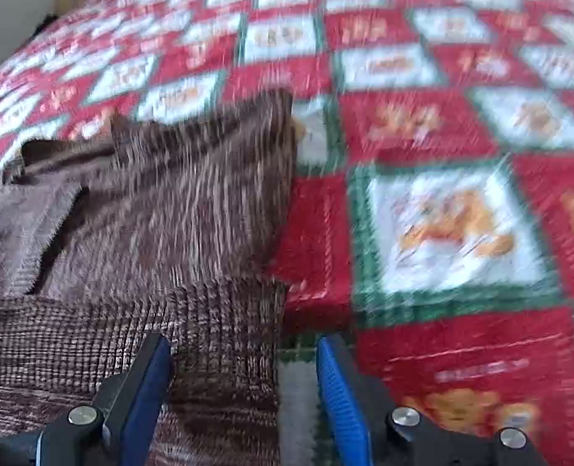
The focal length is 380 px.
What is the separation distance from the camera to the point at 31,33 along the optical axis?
148.1 centimetres

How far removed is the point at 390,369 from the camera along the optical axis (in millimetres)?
124

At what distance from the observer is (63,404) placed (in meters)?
0.127

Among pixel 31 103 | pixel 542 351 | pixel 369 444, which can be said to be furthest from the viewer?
pixel 31 103

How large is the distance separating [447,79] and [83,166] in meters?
0.304

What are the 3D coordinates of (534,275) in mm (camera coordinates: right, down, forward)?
(105, 17, 135)

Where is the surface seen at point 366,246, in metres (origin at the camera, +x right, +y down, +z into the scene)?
(0.034, 0.006, 0.162)

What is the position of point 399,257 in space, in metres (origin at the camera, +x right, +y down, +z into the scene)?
(0.047, 0.010, 0.154)

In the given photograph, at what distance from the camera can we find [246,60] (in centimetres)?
34.9

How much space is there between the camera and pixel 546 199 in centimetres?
16.2

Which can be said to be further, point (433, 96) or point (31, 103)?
point (31, 103)

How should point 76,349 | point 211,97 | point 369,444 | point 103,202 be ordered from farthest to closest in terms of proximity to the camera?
point 211,97 > point 103,202 > point 76,349 > point 369,444

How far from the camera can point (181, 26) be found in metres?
0.493

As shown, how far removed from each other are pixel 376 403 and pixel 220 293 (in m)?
0.066

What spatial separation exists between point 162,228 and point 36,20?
6.860ft

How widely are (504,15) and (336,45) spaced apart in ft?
0.804

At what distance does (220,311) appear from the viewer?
0.122 m

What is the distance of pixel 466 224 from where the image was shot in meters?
0.160

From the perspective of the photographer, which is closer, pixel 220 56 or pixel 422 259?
pixel 422 259

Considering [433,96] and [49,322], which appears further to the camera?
[433,96]

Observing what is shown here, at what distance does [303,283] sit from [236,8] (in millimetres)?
501

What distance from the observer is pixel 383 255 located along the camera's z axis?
157mm

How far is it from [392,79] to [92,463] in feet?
0.986
